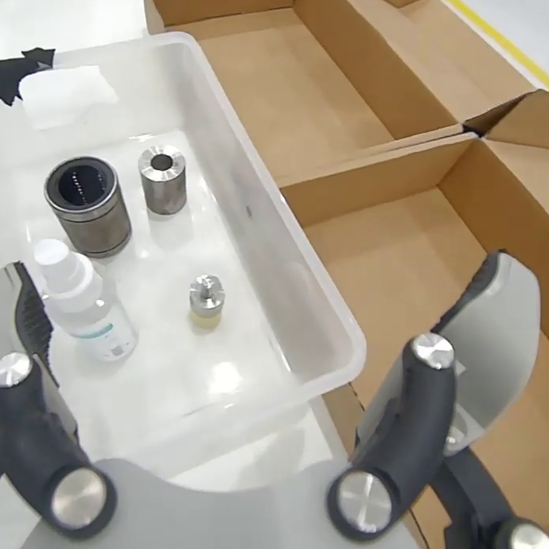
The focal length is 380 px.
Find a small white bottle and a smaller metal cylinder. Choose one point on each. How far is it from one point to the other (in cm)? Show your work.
Small white bottle: pixel (80, 301), depth ≈ 20.2 cm
Smaller metal cylinder: pixel (161, 165), depth ≈ 32.4 cm
Offset across the image ≈ 9.8 cm
Depth offset = 32.4 - 20.2 = 12.2 cm
Distance = √(offset across the image² + depth offset²) = √(9.8² + 12.2²) = 15.6 cm
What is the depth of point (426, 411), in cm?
7.3
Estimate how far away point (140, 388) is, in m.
0.277
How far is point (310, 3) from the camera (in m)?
0.485
